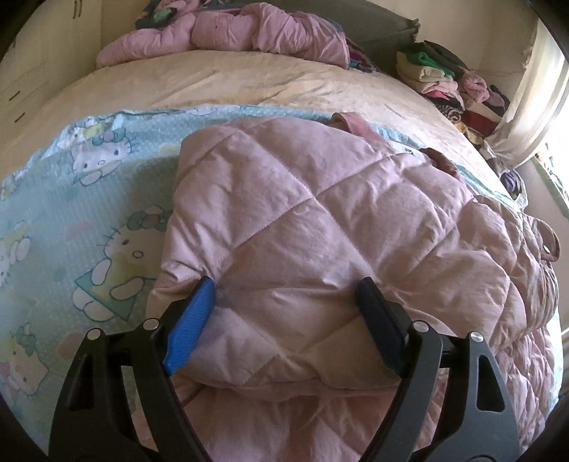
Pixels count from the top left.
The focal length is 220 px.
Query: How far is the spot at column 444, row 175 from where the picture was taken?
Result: 155mm
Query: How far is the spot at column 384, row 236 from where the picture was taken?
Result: 113mm
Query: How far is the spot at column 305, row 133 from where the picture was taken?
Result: 144mm
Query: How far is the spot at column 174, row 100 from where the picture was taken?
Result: 325mm
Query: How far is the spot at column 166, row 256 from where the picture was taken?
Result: 100mm
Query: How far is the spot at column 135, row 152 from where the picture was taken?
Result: 204mm
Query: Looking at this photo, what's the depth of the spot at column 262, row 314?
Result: 89mm
